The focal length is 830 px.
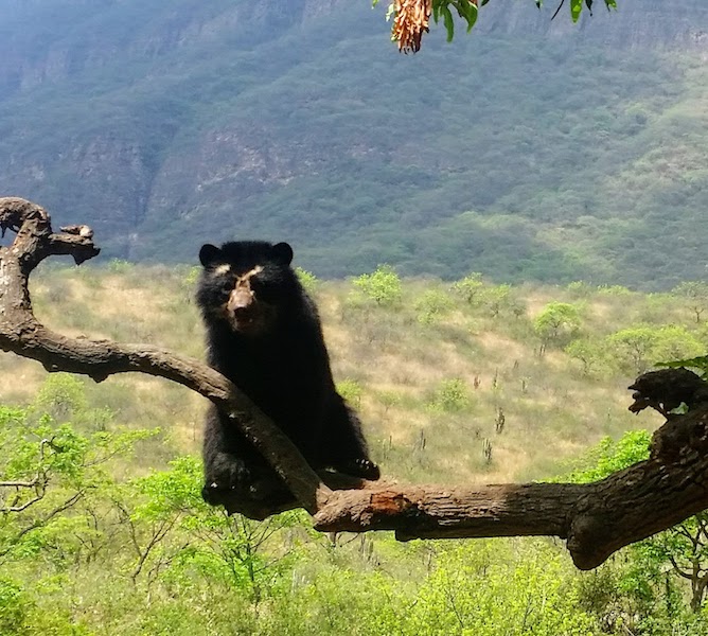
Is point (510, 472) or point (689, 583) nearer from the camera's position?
point (689, 583)

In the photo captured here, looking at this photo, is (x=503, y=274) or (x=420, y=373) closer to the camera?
(x=420, y=373)

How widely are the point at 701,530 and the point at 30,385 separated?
27312 millimetres

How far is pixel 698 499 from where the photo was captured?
196 centimetres

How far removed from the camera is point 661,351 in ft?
114

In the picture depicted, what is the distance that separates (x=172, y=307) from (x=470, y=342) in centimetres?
1540

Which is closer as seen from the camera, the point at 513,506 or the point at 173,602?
the point at 513,506

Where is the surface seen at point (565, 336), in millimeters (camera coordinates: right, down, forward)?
(11192, 982, 43688)

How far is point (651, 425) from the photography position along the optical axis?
31.8 meters

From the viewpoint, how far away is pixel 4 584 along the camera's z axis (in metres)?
9.86

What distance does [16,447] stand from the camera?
12.8 metres

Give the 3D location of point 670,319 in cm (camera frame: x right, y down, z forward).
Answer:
(1689, 8, 4406)

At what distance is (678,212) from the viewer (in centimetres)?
7894

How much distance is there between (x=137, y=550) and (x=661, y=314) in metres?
36.1

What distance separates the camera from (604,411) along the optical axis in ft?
112

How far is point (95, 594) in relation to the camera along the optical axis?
45.6ft

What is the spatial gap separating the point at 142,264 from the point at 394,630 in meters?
65.7

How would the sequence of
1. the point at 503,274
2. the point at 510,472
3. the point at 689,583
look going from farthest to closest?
the point at 503,274 > the point at 510,472 > the point at 689,583

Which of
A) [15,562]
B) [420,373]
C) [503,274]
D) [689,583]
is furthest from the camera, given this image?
[503,274]

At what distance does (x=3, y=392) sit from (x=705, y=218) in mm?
64477

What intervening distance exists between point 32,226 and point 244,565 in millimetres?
11976

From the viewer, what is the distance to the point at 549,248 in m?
76.6

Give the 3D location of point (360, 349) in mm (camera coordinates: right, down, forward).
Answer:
(339, 1538, 40594)
